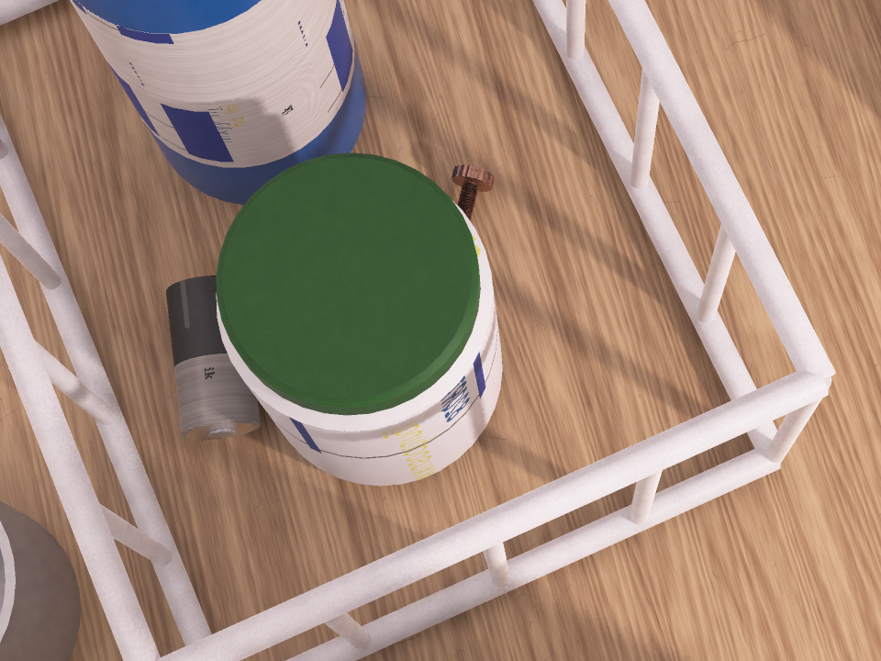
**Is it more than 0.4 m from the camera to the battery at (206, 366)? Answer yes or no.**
Yes.

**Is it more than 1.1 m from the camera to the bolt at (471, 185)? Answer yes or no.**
No.

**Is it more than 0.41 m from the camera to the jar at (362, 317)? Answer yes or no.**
Yes.

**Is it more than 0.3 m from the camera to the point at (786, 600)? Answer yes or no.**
Yes.

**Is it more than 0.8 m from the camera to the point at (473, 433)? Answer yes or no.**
No.

